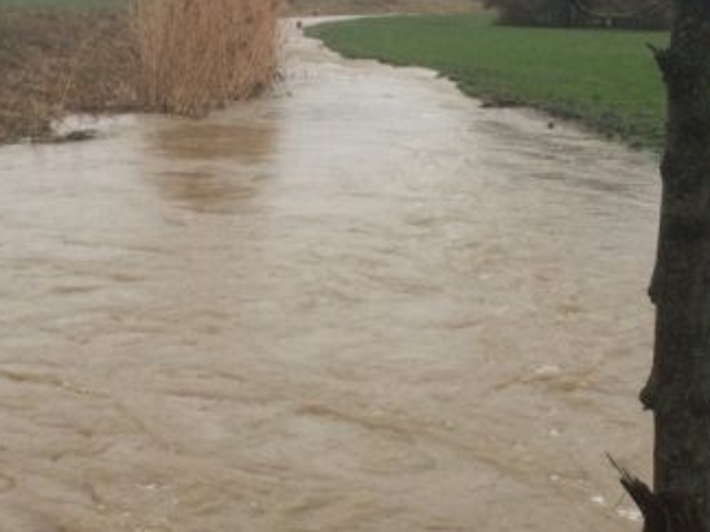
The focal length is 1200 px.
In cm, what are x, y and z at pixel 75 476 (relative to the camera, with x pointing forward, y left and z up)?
(427, 100, -75)

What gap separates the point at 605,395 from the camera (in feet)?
17.2

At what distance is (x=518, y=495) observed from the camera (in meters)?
4.23

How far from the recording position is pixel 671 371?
251cm

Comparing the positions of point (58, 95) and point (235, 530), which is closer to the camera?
point (235, 530)

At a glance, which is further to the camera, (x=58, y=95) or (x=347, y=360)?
(x=58, y=95)

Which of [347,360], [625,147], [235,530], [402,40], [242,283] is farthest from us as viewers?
[402,40]

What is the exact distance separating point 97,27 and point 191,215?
1880cm

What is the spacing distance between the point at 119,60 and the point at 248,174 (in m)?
10.6

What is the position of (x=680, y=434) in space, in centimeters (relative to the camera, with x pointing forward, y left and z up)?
(251, -68, -35)

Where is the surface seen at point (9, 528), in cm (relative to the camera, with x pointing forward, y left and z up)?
(386, 112, -85)

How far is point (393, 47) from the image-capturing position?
100 feet

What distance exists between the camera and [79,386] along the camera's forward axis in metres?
5.19

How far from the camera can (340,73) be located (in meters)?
23.0

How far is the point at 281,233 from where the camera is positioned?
841 cm

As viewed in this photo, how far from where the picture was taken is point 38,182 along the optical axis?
10.4m

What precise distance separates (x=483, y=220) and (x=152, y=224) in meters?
2.41

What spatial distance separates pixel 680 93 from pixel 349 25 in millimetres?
42249

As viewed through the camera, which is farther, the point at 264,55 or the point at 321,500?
the point at 264,55

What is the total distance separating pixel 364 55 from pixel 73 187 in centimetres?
1810

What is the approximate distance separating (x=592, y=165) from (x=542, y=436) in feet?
23.7

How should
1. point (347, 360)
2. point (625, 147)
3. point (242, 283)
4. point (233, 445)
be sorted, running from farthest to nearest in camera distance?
point (625, 147) > point (242, 283) > point (347, 360) > point (233, 445)

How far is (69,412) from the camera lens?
4.89 metres
